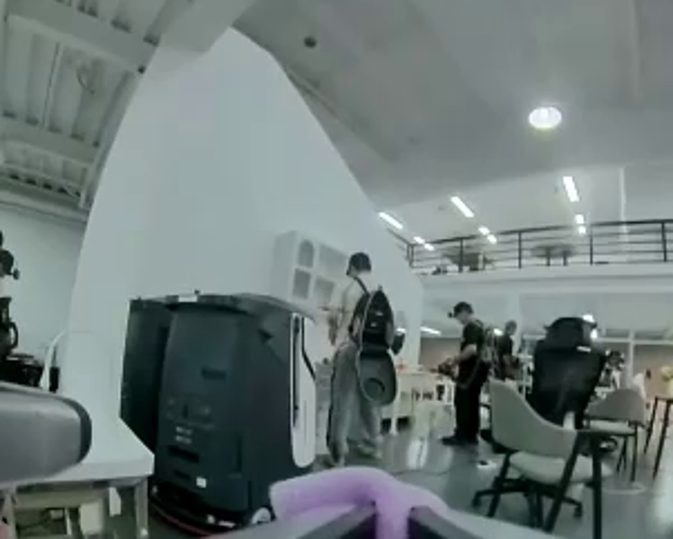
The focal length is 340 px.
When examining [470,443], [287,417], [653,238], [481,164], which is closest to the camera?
[287,417]

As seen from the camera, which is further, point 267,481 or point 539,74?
point 539,74

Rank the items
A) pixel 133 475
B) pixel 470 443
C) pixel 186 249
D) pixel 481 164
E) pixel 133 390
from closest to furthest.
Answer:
pixel 133 475
pixel 133 390
pixel 186 249
pixel 470 443
pixel 481 164

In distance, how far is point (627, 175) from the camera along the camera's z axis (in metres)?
4.92

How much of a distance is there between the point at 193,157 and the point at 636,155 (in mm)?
6424

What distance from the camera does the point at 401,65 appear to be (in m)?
5.49

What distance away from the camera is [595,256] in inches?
203.19

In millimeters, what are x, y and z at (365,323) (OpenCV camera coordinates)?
(198, 371, 2325)

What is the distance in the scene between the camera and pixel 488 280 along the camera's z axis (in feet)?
18.73

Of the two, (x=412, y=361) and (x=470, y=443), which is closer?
(x=470, y=443)

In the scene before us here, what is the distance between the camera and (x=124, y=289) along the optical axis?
141.4cm

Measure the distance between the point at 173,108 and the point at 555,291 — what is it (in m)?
5.61

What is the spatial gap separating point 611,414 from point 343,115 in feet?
22.47

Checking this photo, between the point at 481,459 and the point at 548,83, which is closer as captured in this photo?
the point at 481,459

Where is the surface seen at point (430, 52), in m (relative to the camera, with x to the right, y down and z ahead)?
(1.375, -3.596, 5.093)

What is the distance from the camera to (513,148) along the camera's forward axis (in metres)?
5.94

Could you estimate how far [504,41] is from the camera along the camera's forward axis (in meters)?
4.46

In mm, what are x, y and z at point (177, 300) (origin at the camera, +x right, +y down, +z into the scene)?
(-683, 115, 1421)

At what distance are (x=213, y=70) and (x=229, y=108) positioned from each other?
1.072 ft

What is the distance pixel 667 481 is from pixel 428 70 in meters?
6.53

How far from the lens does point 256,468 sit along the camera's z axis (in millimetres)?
1223

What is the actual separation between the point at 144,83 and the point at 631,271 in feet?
20.23

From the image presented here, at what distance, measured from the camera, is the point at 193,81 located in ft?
5.73
